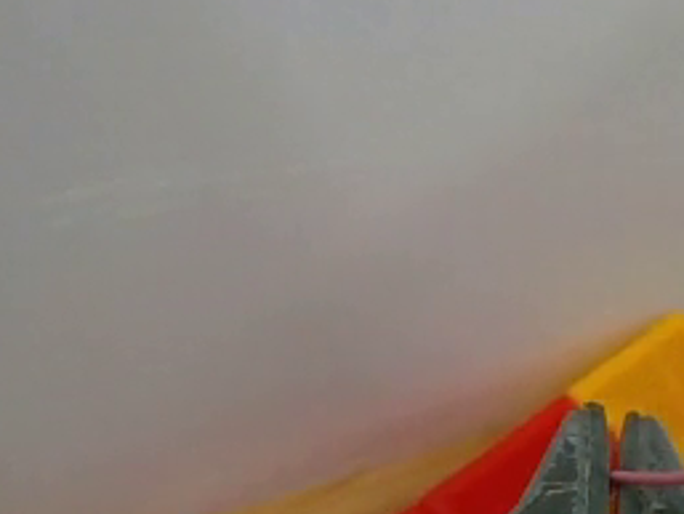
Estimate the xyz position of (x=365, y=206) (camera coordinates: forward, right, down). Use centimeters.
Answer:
(51.7, 1.2, -2.2)

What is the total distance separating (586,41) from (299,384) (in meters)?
0.220

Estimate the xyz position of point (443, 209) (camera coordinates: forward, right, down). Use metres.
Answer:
(0.542, 0.048, -0.022)

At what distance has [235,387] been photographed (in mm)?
568

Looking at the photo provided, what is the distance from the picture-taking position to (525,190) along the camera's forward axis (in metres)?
0.558

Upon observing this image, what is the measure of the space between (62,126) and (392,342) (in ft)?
0.742

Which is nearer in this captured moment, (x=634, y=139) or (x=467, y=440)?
(x=634, y=139)

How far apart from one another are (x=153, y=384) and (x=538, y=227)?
0.651ft

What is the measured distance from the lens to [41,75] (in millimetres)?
409

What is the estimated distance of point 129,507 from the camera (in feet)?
1.956

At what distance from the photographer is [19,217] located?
445mm

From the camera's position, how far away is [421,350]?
615mm

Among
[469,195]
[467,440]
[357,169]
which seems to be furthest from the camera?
[467,440]

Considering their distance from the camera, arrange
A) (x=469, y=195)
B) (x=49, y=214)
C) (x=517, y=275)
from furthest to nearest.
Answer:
(x=517, y=275), (x=469, y=195), (x=49, y=214)

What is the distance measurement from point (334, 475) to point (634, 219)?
0.221 metres

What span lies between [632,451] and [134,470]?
48.0cm

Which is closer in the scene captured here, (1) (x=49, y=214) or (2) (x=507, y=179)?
(1) (x=49, y=214)

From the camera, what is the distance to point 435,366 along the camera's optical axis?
0.629m

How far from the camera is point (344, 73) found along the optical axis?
461 mm

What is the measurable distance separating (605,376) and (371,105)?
0.254 metres

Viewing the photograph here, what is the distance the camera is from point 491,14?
1.542 ft

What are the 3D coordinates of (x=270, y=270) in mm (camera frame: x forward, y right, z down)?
(520, -28, 6)
